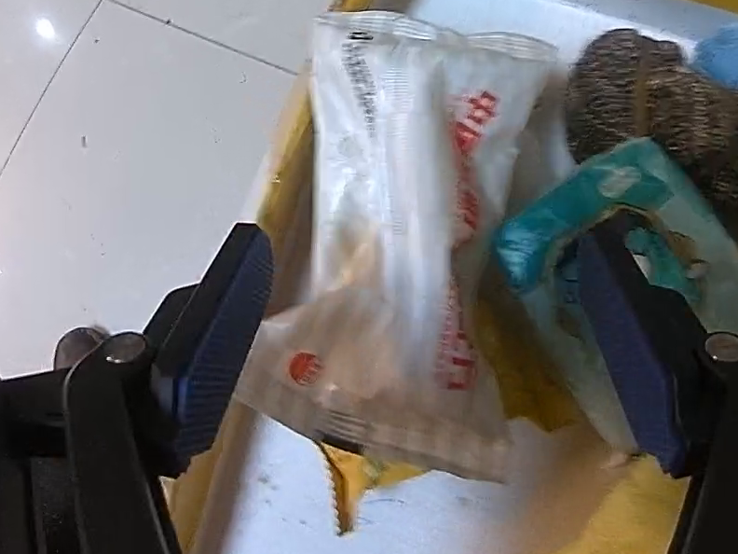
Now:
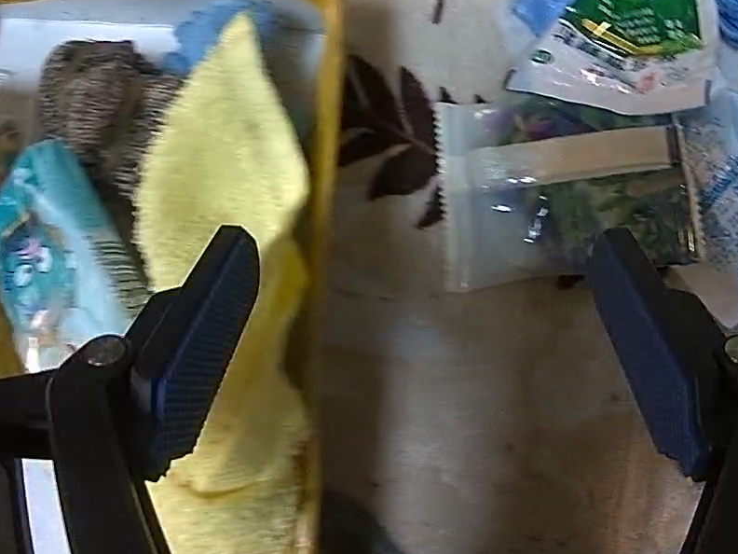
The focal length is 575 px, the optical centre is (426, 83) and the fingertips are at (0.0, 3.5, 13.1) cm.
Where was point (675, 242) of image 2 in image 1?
out of view
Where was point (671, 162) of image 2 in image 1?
out of view
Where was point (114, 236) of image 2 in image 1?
[736, 250]
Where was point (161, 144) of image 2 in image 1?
out of view
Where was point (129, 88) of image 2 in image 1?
[725, 98]
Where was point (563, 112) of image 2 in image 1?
out of view
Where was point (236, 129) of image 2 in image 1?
out of view
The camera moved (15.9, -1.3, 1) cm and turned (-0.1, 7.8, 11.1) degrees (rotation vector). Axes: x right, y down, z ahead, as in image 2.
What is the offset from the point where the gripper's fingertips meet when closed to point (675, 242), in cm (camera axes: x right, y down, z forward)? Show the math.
Same point in image 1: out of view, so can't triangulate
Depth by eye: about 17.1 cm
Right of the camera: about 8.1 cm
Down from the camera: about 5.2 cm
Offset = (right, down, depth) - fingertips = (8.1, 5.2, 17.1) - (0.0, 3.5, 13.1) = (8.1, 1.7, 4.0) cm
Would closing now pinch that exact spot? no
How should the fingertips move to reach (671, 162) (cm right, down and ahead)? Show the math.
Same point in image 1: out of view, so can't triangulate
Depth by eye: about 18.2 cm
Right of the camera: about 8.3 cm
Down from the camera: about 2.7 cm
Offset = (right, down, depth) - fingertips = (8.3, 2.7, 18.2) - (0.0, 3.5, 13.1) = (8.3, -0.8, 5.1) cm
Would closing now pinch that exact spot? no
